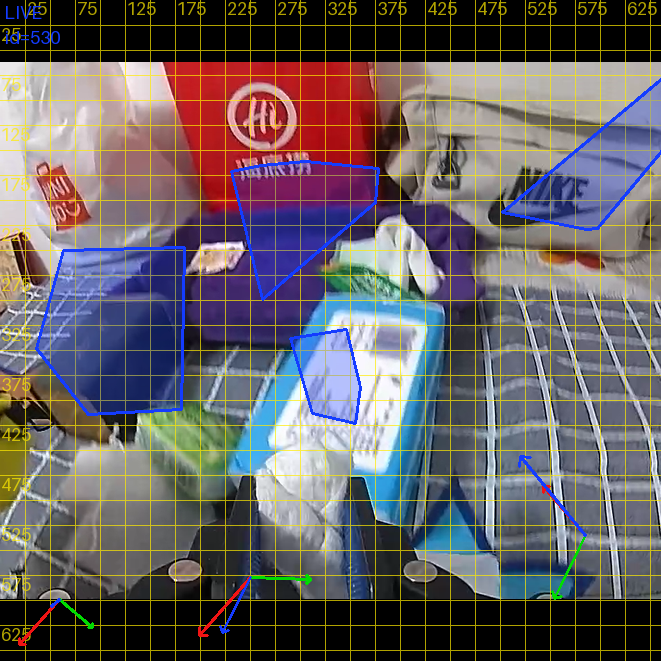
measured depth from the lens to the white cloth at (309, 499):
0.109m.
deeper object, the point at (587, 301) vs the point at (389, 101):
The point at (389, 101).
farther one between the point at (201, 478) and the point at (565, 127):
The point at (565, 127).
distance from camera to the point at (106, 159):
0.447m.
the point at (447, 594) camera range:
0.064m.
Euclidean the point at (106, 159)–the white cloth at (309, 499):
0.503m.
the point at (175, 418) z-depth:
0.254m.
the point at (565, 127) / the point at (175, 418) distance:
0.475m.
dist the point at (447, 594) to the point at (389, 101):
0.583m.
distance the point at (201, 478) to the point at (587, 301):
0.378m.
